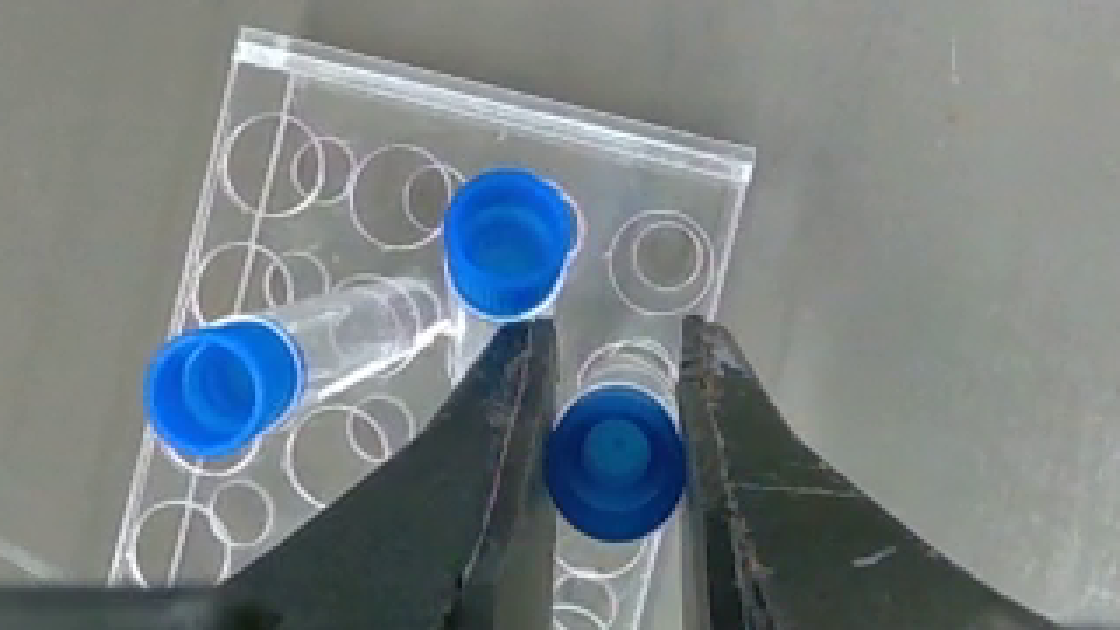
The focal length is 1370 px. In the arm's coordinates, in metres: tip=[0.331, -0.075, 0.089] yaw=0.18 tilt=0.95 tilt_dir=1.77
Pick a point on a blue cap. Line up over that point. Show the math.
Blue cap: at (509, 225)
Going straight down, the gripper lands at: (617, 360)
Gap right in the image ≈ -0.011 m
Gap up in the image ≈ 0.014 m
Image right, in the arm's axes = (cos(yaw), sin(yaw)) = (cos(0.18), sin(0.18)) = (0.984, 0.179)
Image up, in the arm's axes = (-sin(yaw), cos(yaw)) = (-0.179, 0.984)
Move = gap right × image right + gap up × image up = -0.011 × (0.984, 0.179) + 0.014 × (-0.179, 0.984) = (-0.013, 0.012) m
Goal = tip + move = (0.331, -0.075) + (-0.013, 0.012) = (0.318, -0.063) m
Distance to move = √((-0.013)² + 0.012²) = 0.018 m
Lined up before the move (within 0.02 m)? 0.018 < 0.02, so yes
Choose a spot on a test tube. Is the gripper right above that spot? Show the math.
Test tube: at (229, 376)
Going straight down, the gripper lands at: (617, 360)
Gap right in the image ≈ -0.038 m
Gap up in the image ≈ -0.001 m
Image right, in the arm's axes = (cos(yaw), sin(yaw)) = (cos(0.18), sin(0.18)) = (0.984, 0.179)
Image up, in the arm's axes = (-sin(yaw), cos(yaw)) = (-0.179, 0.984)
Move = gap right × image right + gap up × image up = -0.038 × (0.984, 0.179) + (-0.001) × (-0.179, 0.984) = (-0.037, -0.008) m
Goal = tip + move = (0.331, -0.075) + (-0.037, -0.008) = (0.294, -0.083) m
Distance to move = √((-0.037)² + (-0.008)²) = 0.038 m
Lined up (within 0.02 m)? 0.038 ≥ 0.02, so no
